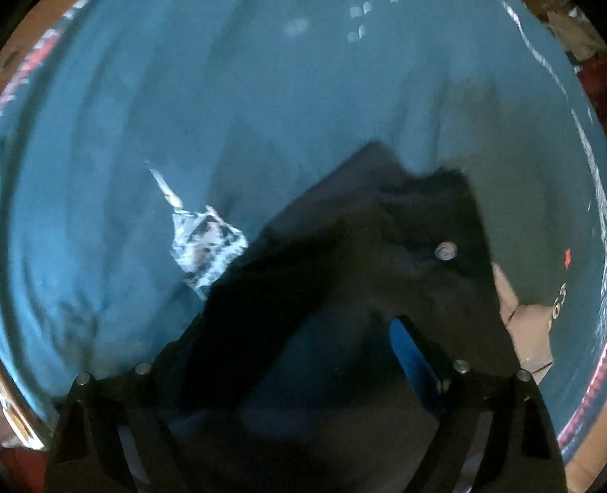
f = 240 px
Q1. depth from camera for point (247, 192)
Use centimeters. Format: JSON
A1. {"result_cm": 13.4}

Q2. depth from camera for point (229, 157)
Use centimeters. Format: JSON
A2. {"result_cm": 13.1}

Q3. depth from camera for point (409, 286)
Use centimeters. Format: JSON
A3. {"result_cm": 14.1}

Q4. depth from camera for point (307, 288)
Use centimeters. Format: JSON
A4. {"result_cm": 13.8}

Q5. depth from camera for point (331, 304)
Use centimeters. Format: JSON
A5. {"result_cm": 13.8}

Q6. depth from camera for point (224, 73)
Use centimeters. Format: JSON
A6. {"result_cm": 12.3}

